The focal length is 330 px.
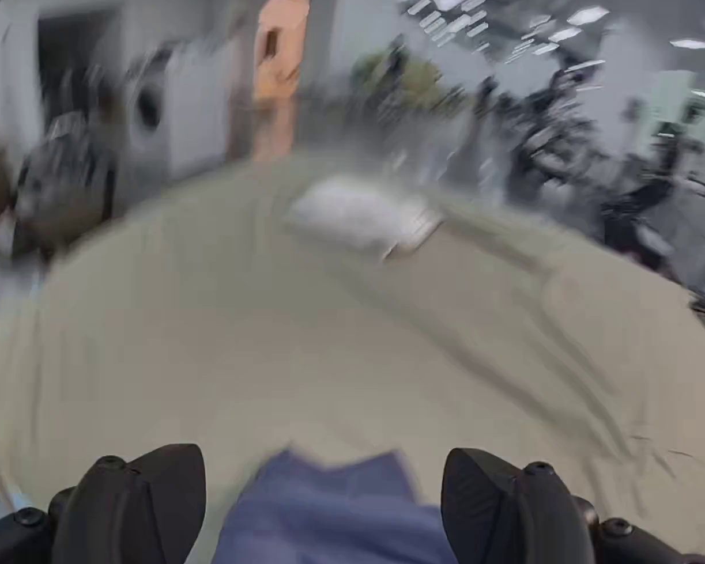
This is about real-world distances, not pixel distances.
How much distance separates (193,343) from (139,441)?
144 millimetres

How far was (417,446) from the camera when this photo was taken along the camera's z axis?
30.2 cm

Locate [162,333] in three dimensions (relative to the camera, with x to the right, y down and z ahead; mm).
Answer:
(-249, 65, 378)

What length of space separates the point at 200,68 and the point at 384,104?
4524 mm

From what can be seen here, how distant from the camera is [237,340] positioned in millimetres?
388

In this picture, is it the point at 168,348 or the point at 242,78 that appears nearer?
the point at 168,348

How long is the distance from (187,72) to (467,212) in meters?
2.05

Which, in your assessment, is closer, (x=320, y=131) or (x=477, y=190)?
(x=477, y=190)

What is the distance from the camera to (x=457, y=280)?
56.6 cm

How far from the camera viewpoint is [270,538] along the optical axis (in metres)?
0.19

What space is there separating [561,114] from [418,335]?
13.935ft

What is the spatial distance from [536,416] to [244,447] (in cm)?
34.2

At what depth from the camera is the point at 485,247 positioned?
69.9 centimetres

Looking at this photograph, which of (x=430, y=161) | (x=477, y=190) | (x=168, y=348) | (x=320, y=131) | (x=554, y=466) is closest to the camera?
(x=554, y=466)

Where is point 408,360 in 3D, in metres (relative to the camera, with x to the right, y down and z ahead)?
(0.071, 0.097, 0.398)

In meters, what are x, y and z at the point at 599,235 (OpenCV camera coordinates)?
(2.140, -0.446, 2.312)

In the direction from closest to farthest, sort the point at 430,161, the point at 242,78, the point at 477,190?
the point at 477,190 → the point at 430,161 → the point at 242,78

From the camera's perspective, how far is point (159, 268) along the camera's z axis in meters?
0.49

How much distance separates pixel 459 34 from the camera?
5259 millimetres

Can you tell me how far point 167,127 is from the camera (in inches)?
71.59

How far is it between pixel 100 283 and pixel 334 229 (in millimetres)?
436

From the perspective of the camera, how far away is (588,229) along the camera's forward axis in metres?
2.71

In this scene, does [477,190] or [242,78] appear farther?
[242,78]
